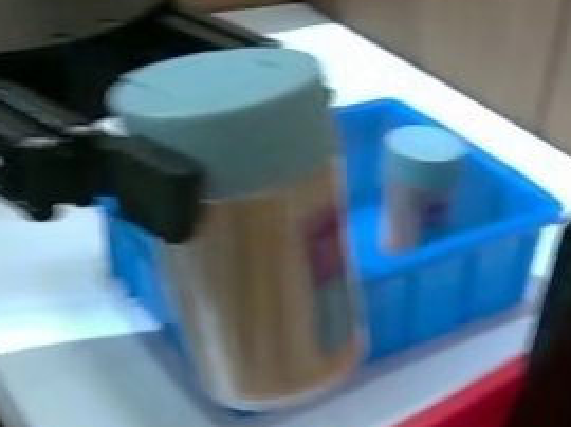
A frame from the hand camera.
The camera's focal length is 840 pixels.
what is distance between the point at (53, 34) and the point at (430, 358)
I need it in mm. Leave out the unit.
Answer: 322
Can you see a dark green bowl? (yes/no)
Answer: no
